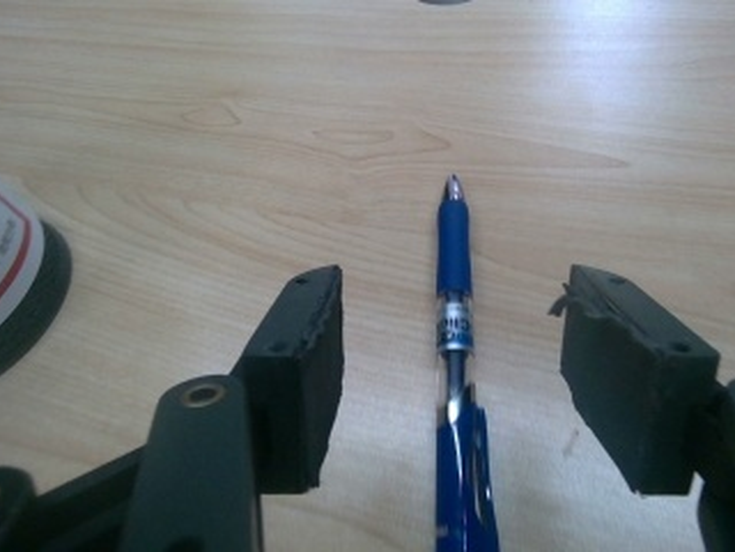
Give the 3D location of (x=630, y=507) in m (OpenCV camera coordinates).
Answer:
(0.070, 0.061, 0.126)

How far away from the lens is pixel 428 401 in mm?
152

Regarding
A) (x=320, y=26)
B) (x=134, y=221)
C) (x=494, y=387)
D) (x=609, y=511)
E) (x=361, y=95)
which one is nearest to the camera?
(x=609, y=511)

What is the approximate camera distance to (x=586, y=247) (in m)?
0.172

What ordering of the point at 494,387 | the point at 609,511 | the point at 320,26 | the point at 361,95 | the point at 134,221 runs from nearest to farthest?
the point at 609,511 < the point at 494,387 < the point at 134,221 < the point at 361,95 < the point at 320,26

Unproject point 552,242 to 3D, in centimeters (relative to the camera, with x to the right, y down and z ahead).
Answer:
(6.7, -1.2, 17.5)

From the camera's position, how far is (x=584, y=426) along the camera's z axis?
0.458 ft

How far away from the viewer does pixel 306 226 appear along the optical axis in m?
0.197

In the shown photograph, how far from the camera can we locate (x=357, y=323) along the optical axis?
0.170 meters

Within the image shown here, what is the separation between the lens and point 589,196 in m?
0.184

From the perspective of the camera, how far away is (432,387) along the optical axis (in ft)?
0.503

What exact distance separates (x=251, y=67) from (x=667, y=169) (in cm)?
20.3

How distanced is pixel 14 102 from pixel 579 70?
0.934 feet

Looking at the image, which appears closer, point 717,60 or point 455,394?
point 455,394

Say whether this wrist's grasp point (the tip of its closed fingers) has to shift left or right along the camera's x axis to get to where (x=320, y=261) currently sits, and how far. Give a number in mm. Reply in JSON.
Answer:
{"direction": "left", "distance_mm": 36}

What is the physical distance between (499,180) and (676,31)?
0.134 meters

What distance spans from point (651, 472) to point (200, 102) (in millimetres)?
247

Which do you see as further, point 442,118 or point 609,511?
point 442,118

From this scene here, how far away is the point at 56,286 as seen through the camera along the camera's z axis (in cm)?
19.2

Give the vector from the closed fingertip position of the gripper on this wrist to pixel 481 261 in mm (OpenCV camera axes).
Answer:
(22, -12, 65)

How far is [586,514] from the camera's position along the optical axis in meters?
0.127

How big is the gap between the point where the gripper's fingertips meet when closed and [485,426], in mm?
48

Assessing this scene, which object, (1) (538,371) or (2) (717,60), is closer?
(1) (538,371)

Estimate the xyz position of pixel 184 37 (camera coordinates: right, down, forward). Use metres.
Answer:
(-0.101, -0.133, 0.287)

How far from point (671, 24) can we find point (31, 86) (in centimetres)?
33.4

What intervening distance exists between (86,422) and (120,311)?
0.132 ft

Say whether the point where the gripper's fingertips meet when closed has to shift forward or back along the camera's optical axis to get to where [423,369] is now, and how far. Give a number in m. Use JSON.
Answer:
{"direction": "forward", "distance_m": 0.046}
